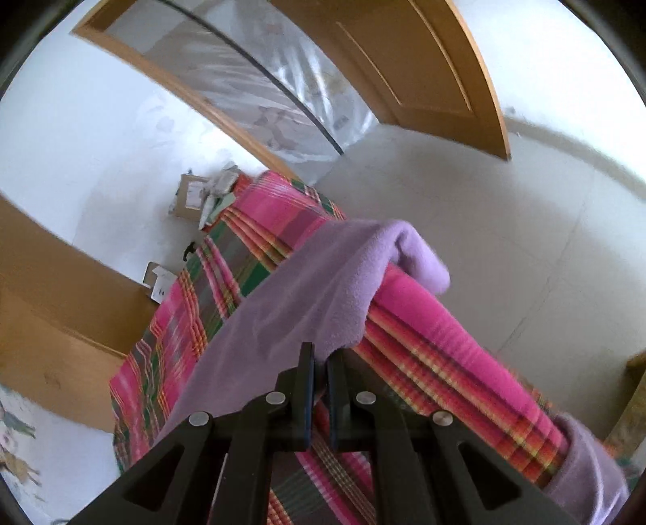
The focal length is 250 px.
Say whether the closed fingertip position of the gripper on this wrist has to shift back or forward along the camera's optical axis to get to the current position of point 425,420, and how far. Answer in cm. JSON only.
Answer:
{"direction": "back", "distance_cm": 6.2}

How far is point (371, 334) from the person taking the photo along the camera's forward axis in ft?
0.451

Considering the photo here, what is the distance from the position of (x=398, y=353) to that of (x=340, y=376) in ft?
0.155

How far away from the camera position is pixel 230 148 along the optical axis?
1.036m

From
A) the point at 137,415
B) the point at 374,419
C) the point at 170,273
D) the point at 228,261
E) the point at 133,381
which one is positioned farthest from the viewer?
the point at 170,273

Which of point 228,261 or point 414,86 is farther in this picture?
point 414,86

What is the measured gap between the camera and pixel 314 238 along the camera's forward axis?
201mm

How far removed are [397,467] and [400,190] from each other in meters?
1.271

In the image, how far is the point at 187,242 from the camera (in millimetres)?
1198

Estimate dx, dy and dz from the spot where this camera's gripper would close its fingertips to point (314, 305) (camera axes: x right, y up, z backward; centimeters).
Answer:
(-0.5, 2.4, -2.0)

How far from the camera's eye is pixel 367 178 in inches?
52.86

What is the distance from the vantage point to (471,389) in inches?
3.55

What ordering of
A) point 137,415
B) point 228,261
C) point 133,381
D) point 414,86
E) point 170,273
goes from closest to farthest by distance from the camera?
point 228,261 → point 137,415 → point 133,381 → point 414,86 → point 170,273

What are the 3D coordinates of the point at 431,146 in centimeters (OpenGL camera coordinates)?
(61.3, 75.5, -112.2)

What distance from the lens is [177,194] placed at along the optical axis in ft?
3.223

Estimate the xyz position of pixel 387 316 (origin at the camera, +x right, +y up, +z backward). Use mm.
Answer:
(38, -19, -136)

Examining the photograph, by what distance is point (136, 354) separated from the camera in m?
0.438

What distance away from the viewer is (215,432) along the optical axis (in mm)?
63

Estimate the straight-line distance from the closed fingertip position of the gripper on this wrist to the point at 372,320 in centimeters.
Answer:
3.5

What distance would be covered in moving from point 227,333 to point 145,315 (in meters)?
1.184

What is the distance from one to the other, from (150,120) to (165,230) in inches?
23.47

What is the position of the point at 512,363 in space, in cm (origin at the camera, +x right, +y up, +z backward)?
(58.4, -24.4, -56.2)

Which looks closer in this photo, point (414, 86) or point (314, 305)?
point (314, 305)

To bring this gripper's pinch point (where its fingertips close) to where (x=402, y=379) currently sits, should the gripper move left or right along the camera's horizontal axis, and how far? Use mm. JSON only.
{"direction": "right", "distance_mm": 40}

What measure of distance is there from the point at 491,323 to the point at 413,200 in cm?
67.3

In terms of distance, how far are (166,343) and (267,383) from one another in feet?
1.037

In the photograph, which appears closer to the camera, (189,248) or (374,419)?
(374,419)
